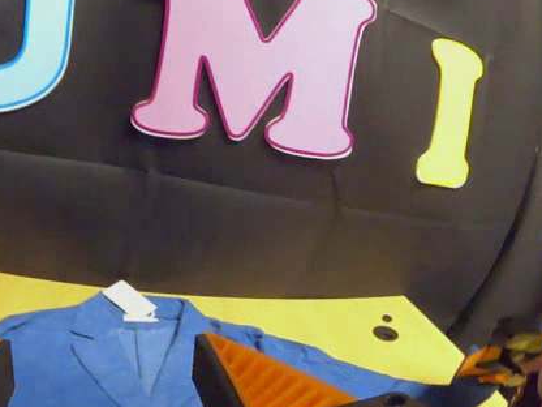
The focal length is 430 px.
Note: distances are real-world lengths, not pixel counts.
Determine the distance from pixel (278, 4) to pixel (253, 222).
=> approx 37.7 centimeters
Please determine whether pixel (145, 121) is closer to the camera than pixel (385, 244). Return a boolean.
=> true
Estimate the camera's range to pixel (253, 222).
=> Estimated at 67.4 centimeters.
In terms of depth, which comes first from the camera: pixel (269, 183) or pixel (278, 4)?
=> Pixel (278, 4) sits closer.
Measure how far pixel (145, 121) and pixel (269, 183) are from each other.
=> Roughly 21.8 centimeters in a straight line.
Which one is less deep in the scene, pixel (248, 93) or pixel (382, 251)?
=> Pixel (248, 93) sits closer.
